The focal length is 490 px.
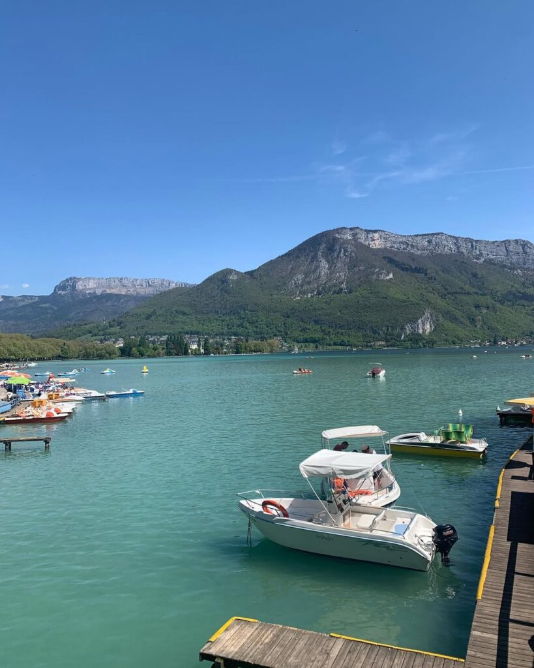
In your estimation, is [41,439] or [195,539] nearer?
[195,539]

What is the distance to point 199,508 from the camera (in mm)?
22422

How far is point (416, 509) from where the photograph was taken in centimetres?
2130

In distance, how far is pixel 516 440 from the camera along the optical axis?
36375 millimetres

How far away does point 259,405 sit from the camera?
204ft

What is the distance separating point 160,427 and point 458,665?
4054 centimetres

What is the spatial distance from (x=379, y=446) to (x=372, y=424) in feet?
33.3

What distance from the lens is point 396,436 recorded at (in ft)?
124

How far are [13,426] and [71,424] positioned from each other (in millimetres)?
5962

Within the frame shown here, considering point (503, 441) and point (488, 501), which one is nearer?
point (488, 501)

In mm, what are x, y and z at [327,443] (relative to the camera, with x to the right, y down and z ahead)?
(3110, 5634, 25125)

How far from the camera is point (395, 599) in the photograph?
14.1 metres

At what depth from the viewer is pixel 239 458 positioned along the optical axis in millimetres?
31797

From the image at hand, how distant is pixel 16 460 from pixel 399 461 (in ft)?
88.8

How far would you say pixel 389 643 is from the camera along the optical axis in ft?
39.2

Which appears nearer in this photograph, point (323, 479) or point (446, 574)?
point (446, 574)

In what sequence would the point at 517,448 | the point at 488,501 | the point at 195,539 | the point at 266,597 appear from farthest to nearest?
1. the point at 517,448
2. the point at 488,501
3. the point at 195,539
4. the point at 266,597

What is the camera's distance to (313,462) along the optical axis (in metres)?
18.6

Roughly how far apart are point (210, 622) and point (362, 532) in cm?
544

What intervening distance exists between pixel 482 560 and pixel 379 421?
2920 centimetres

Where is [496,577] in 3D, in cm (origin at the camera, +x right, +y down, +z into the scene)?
(621, 659, 1327)

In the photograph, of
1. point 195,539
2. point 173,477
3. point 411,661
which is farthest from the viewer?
point 173,477

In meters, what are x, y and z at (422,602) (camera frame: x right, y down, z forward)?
(4.39, 7.59, 13.85)
